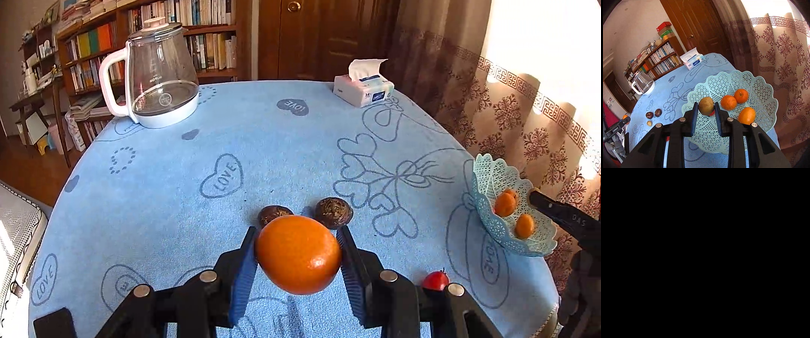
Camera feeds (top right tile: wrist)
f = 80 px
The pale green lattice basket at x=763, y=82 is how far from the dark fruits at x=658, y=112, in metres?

Estimated: 0.378 metres.

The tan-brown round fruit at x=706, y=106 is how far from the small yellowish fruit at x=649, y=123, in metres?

Estimated: 0.308 metres.

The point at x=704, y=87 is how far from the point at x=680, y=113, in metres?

Estimated: 0.126 metres.

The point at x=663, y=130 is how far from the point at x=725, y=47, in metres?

Estimated: 1.393 metres.

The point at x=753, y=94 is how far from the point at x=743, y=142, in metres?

Estimated: 0.166 metres.

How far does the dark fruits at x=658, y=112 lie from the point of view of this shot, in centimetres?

That's 27.8 centimetres.

